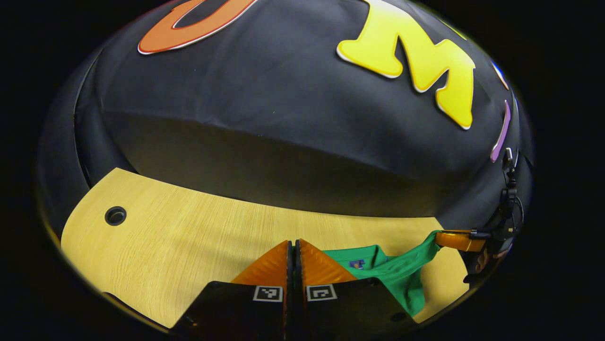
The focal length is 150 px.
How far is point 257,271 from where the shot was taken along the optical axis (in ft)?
0.239

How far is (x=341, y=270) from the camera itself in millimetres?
73

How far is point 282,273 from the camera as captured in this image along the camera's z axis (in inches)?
2.82
